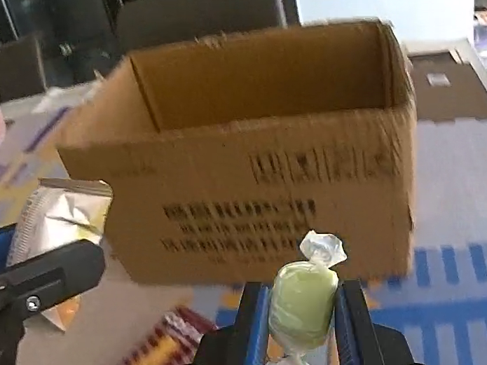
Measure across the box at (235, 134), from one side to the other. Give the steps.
True size ≈ 20.3 cm
Edge pixels: (233, 35), (240, 282)
Size in pixels = √((240 - 233)² + (282 - 35)²) = 247 px
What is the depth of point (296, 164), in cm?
24.5
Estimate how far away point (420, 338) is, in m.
0.27
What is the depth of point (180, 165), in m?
0.25
